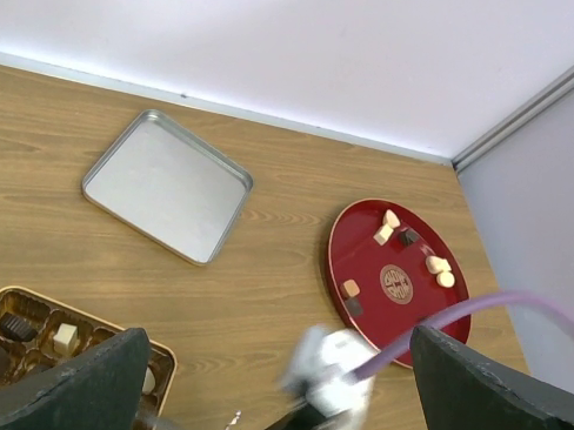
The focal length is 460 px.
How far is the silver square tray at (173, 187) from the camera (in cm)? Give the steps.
True size ≈ 18.8 cm
Edge pixels: (111, 147), (233, 223)
Apparent size = √((233 − 111)² + (223 − 147)²) = 144 px
Distance from the camera = focal length × true size / apparent size = 460 × 18.8 / 144 = 60.1 cm
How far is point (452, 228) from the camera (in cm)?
92.5
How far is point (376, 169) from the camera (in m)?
0.878
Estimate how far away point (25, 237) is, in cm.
50.2
